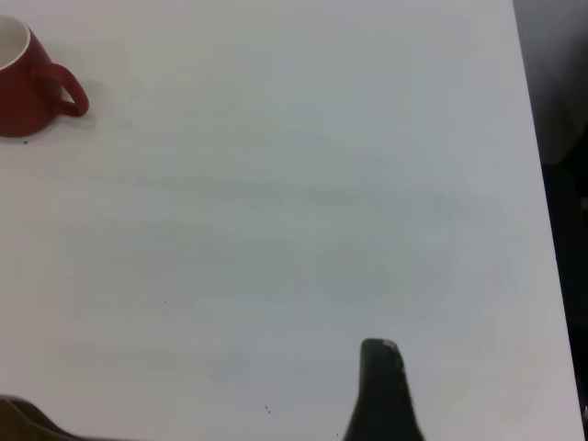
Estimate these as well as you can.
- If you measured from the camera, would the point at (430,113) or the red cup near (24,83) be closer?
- the red cup near (24,83)
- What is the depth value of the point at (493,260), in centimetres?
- about 51.4 centimetres
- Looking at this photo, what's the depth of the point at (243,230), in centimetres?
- about 52.1 centimetres
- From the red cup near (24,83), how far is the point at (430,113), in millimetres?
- about 398 millimetres
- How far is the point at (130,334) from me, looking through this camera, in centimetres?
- about 46.9 centimetres
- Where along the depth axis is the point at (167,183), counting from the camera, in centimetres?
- about 54.2 centimetres
